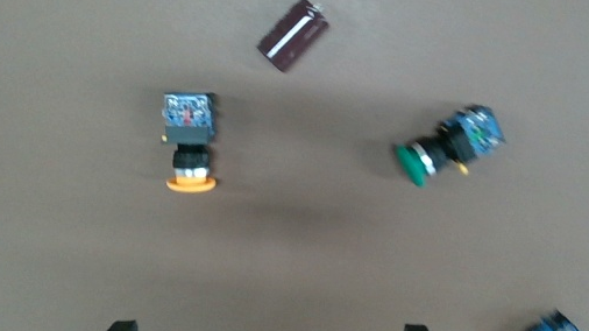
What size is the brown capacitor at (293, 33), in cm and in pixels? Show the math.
Actual size ≈ 5.3 cm
Edges: (269, 60), (318, 7)
Size in pixels = √((318 - 269)² + (60 - 7)²) = 72 px
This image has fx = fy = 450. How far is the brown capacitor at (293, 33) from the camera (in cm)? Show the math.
Depth = focal length × actual size / size in pixels = 450 × 5.3 / 72 = 33.1 cm
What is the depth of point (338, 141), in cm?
38.1
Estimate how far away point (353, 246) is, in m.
0.406
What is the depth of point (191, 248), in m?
0.406
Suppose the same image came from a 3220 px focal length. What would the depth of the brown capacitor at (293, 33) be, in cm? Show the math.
Depth = focal length × actual size / size in pixels = 3220 × 5.3 / 72 = 237.0 cm
